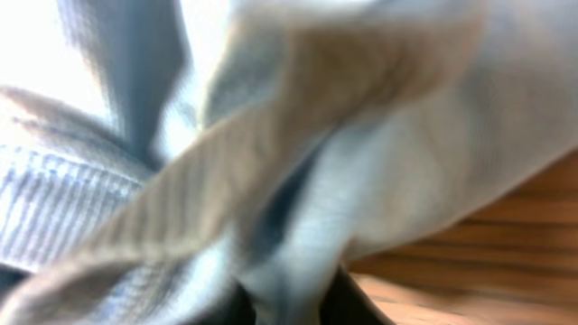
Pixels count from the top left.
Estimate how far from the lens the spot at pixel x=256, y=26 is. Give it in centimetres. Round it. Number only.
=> 9
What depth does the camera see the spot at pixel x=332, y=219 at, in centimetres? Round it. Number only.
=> 9
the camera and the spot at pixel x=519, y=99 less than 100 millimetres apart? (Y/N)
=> Y
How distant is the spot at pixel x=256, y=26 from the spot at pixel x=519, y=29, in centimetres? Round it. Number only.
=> 7
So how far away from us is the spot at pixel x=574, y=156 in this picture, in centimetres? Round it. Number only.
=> 7
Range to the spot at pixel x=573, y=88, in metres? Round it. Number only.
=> 0.07
